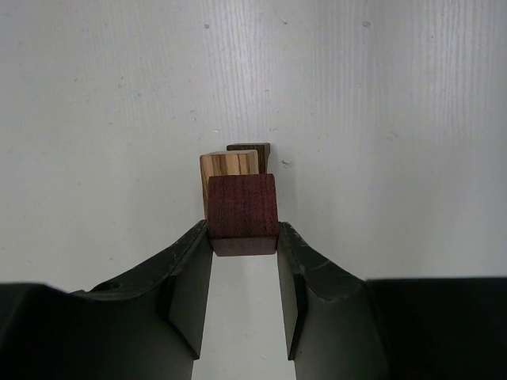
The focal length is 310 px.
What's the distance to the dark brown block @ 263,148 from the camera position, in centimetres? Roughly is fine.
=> Around 23 centimetres.
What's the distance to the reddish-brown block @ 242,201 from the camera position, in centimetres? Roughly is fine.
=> Around 13 centimetres.
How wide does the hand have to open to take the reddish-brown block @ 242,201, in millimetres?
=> Looks like 28 millimetres.
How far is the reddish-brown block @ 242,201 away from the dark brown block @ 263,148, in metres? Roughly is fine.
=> It comes to 0.11 metres.
